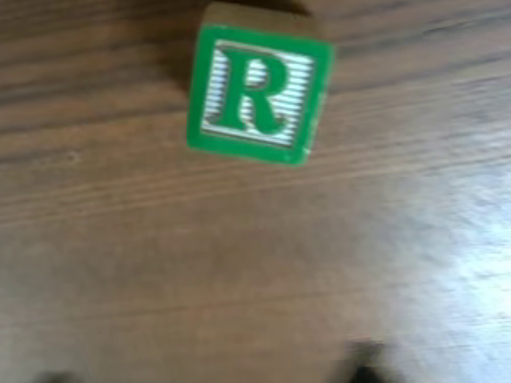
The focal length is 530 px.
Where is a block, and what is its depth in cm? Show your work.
Pixel: (264, 54)
Opposite edges: (193, 72), (324, 95)
Apparent size = √((324 - 193)² + (95 - 72)²) = 133 px
Physical size ≈ 3.0 cm
Depth = focal length · physical size / apparent size = 530 · 3.0 / 133 = 12.0 cm
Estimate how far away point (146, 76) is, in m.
0.155
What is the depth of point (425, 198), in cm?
16.5
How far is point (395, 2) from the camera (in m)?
0.139
